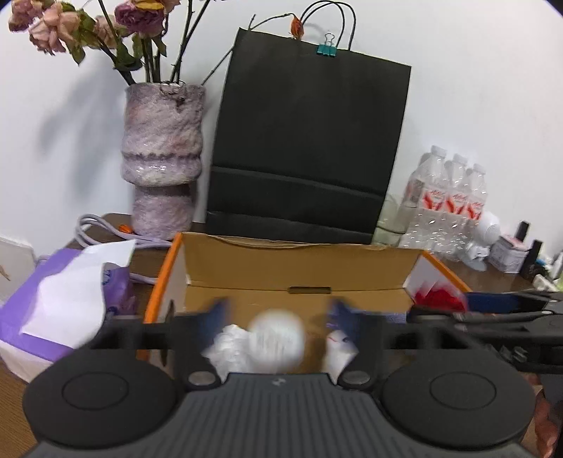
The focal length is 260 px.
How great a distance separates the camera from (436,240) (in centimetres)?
48.3

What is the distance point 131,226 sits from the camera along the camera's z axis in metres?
0.399

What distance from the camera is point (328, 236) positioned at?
0.390m

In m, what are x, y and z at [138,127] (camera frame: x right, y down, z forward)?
(-0.194, -0.150, 0.298)

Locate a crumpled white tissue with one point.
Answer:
(229, 346)

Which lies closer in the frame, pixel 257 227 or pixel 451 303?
pixel 451 303

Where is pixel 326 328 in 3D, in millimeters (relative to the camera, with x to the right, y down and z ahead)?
(51, 102, 279)

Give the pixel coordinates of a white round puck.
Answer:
(276, 340)

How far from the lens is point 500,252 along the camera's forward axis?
0.511 meters

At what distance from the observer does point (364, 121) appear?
323 mm

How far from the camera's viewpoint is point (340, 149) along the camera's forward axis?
0.341m

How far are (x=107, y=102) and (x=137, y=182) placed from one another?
0.775ft

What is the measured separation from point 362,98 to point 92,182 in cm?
53.6

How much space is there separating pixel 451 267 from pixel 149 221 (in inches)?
23.23

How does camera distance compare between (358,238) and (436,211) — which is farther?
(436,211)

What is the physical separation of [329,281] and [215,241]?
15.5 cm

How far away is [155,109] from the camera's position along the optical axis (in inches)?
11.43

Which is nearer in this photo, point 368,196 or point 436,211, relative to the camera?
point 368,196

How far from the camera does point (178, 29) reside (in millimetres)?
332
